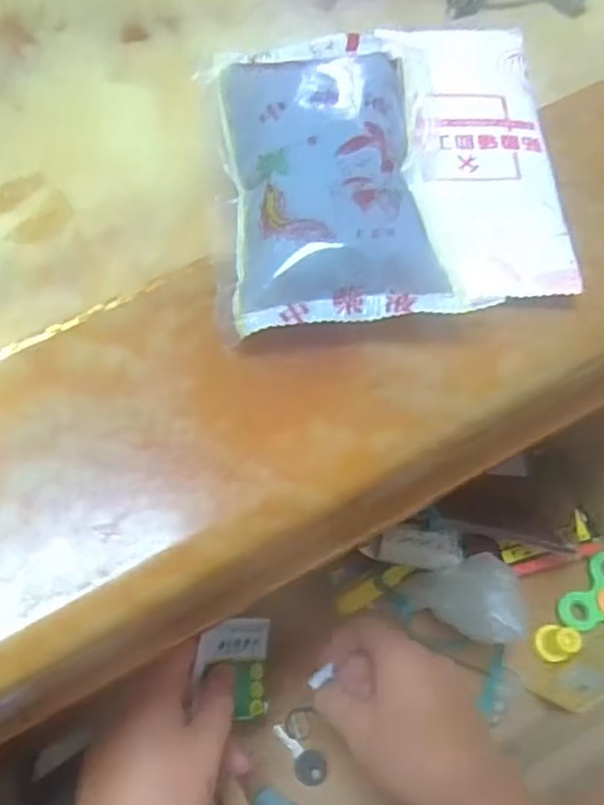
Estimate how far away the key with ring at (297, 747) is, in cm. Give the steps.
Opposite edges: (291, 711), (315, 786)
True size ≈ 5.6 cm
Size in pixels = √((315 − 291)² + (786 − 711)²) = 79 px
Focal length ≈ 660 px
Distance from the camera = focal length × true size / size in pixels = 660 × 5.6 / 79 = 46.8 cm
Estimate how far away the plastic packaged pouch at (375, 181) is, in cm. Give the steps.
Opposite edges: (229, 198), (552, 165)
True size ≈ 11.5 cm
Size in pixels = √((552 − 229)² + (198 − 165)²) = 325 px
Distance from the camera = focal length × true size / size in pixels = 660 × 11.5 / 325 = 23.4 cm
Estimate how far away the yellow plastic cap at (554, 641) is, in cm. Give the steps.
Opposite edges: (532, 643), (583, 643)
True size ≈ 3.7 cm
Size in pixels = 583 − 532 = 51 px
Distance from the camera = focal length × true size / size in pixels = 660 × 3.7 / 51 = 47.9 cm
